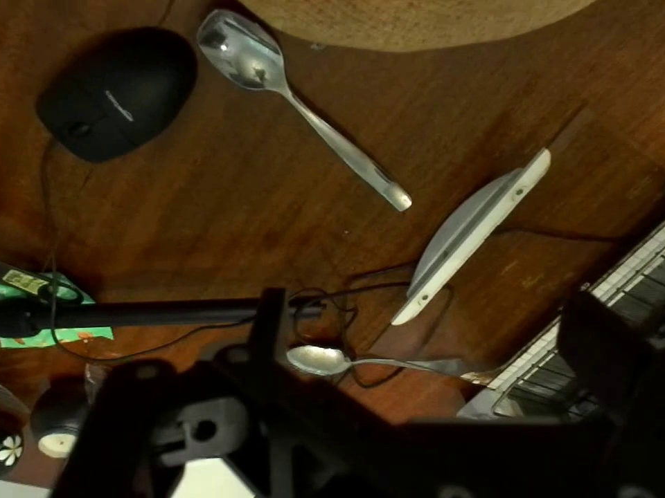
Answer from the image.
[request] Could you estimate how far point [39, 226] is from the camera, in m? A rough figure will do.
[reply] 0.39 m
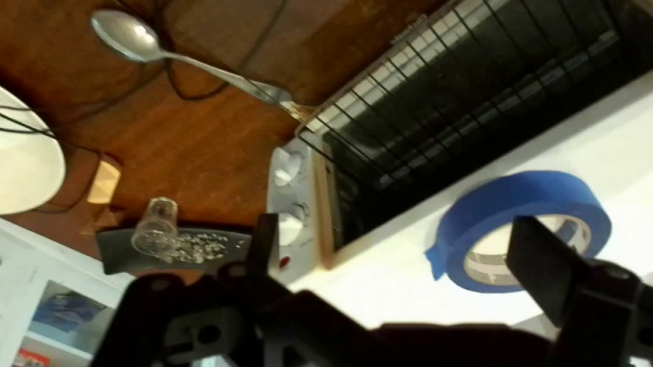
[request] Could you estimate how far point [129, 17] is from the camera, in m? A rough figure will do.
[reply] 0.37 m
